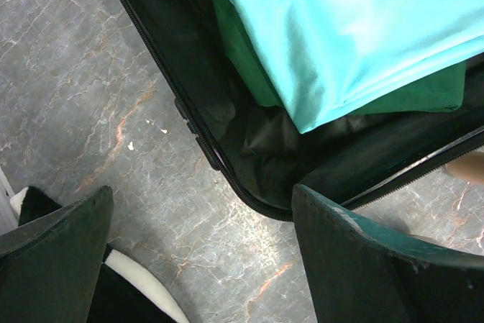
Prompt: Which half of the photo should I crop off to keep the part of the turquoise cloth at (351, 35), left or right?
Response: left

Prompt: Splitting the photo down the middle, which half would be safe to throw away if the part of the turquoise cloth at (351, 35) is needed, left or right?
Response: left

